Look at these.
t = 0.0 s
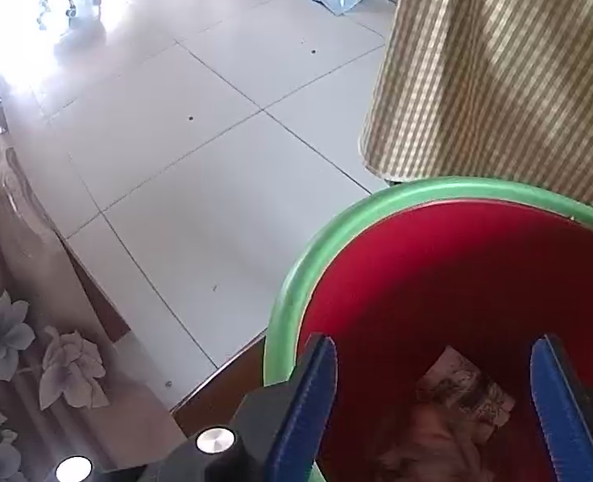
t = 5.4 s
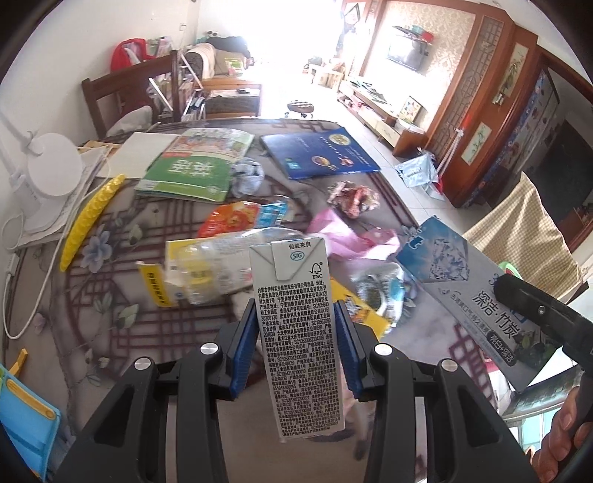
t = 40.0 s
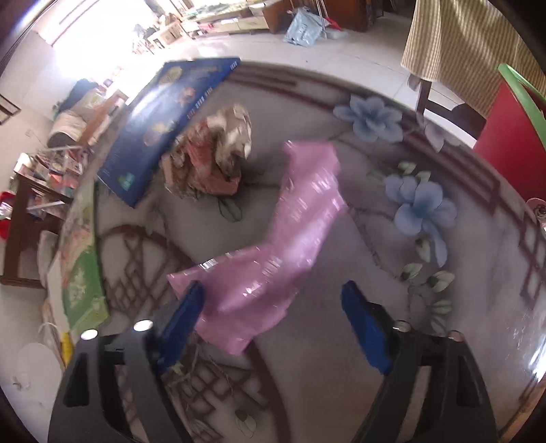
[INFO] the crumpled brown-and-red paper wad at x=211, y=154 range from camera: 0.143 m
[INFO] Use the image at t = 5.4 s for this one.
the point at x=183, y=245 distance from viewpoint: 0.248 m
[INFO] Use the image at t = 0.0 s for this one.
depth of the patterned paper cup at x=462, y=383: 0.385 m
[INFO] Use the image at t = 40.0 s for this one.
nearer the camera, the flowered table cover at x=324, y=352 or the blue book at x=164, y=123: the flowered table cover
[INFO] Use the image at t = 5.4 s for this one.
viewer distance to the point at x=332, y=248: 0.313 m
